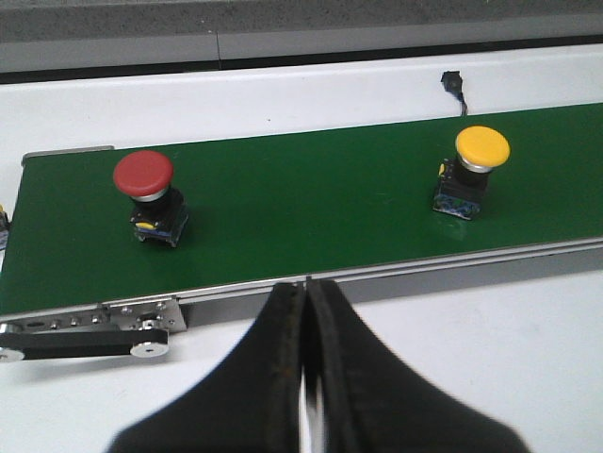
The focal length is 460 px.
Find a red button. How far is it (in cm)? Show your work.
Position in the image: (143, 174)
Opposite edges: (114, 179), (172, 167)
Apparent size = √((172 - 114)² + (179 - 167)²) = 59 px
Physical size ≈ 3.8 cm
Depth = focal length · physical size / apparent size = 460 · 3.8 / 59 = 29.6 cm
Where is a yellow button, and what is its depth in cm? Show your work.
Position in the image: (482, 145)
Opposite edges: (456, 141), (509, 151)
Apparent size = √((509 - 456)² + (151 - 141)²) = 54 px
Physical size ≈ 3.7 cm
Depth = focal length · physical size / apparent size = 460 · 3.7 / 54 = 31.5 cm
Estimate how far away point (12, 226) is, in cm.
37.2
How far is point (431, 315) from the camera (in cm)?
41.1
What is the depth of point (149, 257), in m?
0.36
